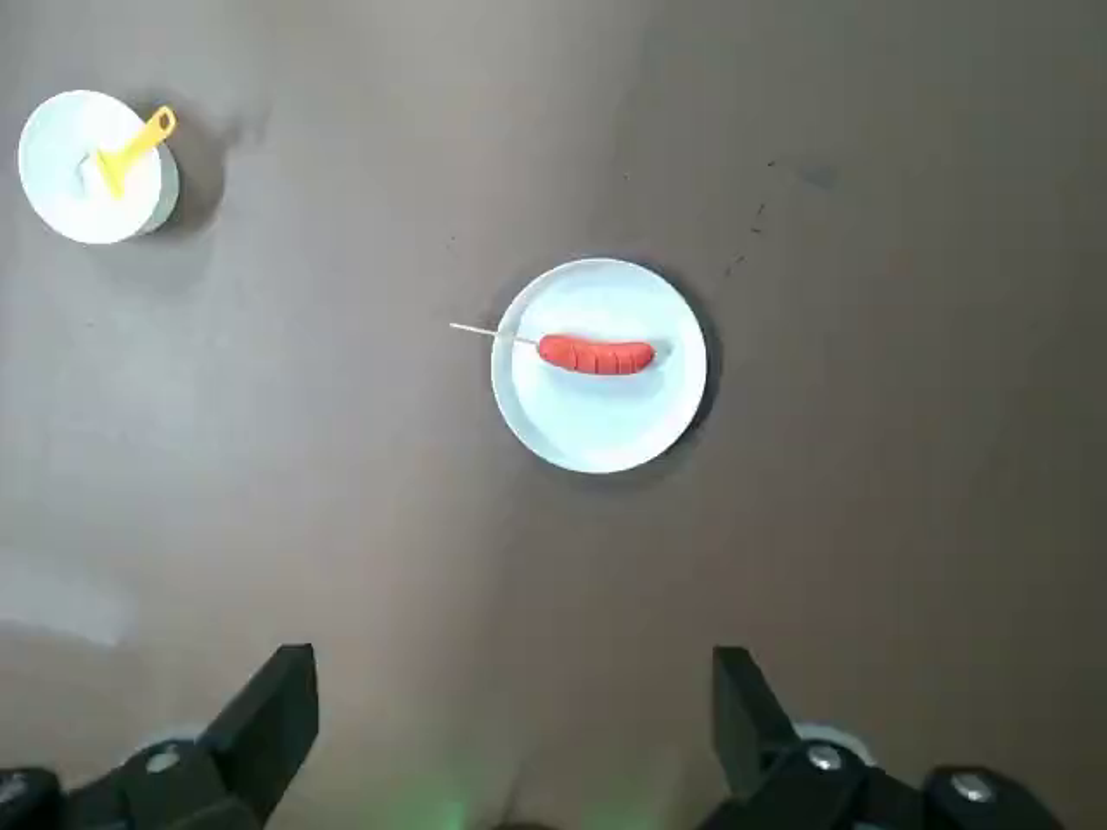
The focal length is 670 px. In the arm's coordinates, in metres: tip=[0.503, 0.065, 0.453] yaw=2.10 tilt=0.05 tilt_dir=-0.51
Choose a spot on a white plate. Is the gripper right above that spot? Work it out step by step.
White plate: at (585, 422)
Spot straight below the gripper: (570, 408)
Error right in the picture: about 0.013 m
Error up in the picture: about -0.013 m
Picture right, in the arm's axes = (cos(yaw), sin(yaw)) = (cos(2.10), sin(2.10)) = (-0.505, 0.863)
Picture up, in the arm's axes = (-sin(yaw), cos(yaw)) = (-0.863, -0.505)
Move = error right * picture right + error up * picture up = 0.013 * (-0.505, 0.863) + (-0.013) * (-0.863, -0.505) = (0.005, 0.018) m
Target = tip + move = (0.503, 0.065) + (0.005, 0.018) = (0.508, 0.083) m
Distance to move = sqrt(0.005^2 + 0.018^2) = 0.019 m
Lined up (within 0.02 m)? 0.019 < 0.02, so yes
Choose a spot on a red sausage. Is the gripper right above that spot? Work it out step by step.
Red sausage: at (571, 353)
Spot straight below the gripper: (570, 408)
Error right in the picture: about 0.001 m
Error up in the picture: about 0.050 m
Picture right, in the arm's axes = (cos(yaw), sin(yaw)) = (cos(2.10), sin(2.10)) = (-0.505, 0.863)
Picture up, in the arm's axes = (-sin(yaw), cos(yaw)) = (-0.863, -0.505)
Move = error right * picture right + error up * picture up = 0.001 * (-0.505, 0.863) + 0.050 * (-0.863, -0.505) = (-0.044, -0.024) m
Target = tip + move = (0.503, 0.065) + (-0.044, -0.024) = (0.459, 0.041) m
Distance to move = sqrt((-0.044)^2 + (-0.024)^2) = 0.050 m
Lined up (within 0.02 m)? 0.050 >= 0.02, so no
